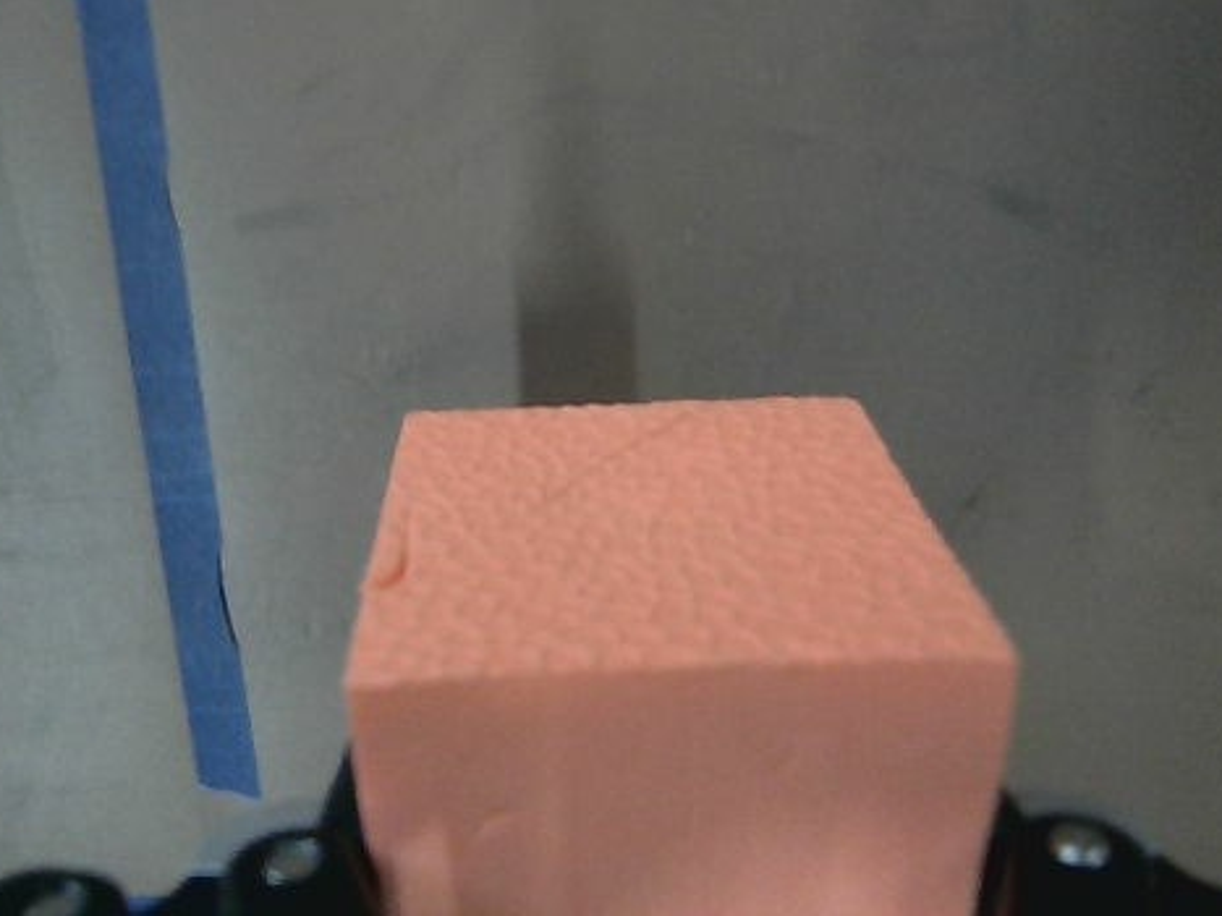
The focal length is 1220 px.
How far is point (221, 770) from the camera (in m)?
0.204
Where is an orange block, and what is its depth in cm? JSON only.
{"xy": [679, 660], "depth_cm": 10.2}
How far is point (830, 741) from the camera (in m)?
0.103
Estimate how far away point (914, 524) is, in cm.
12.4
